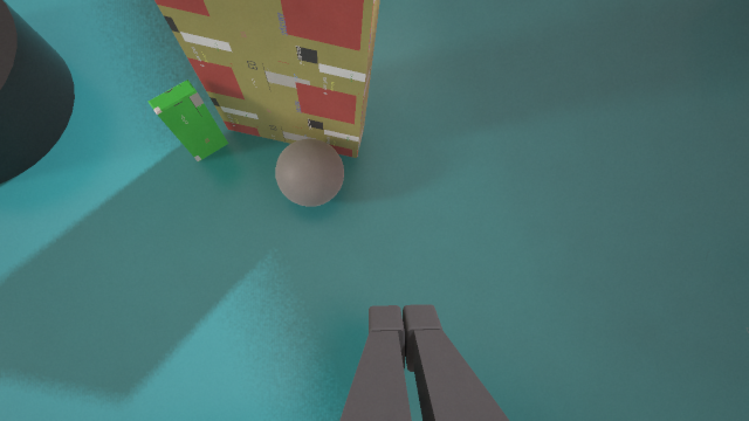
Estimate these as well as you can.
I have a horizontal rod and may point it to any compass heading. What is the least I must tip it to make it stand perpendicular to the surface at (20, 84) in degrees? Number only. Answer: 0
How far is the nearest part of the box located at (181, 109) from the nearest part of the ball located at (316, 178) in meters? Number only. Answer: 0.040
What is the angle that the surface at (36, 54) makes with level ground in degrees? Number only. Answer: 90
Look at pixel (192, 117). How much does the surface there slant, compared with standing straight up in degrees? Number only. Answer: 0
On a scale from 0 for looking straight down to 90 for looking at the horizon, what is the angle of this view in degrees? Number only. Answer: 17
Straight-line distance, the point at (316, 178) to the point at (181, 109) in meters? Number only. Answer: 0.076
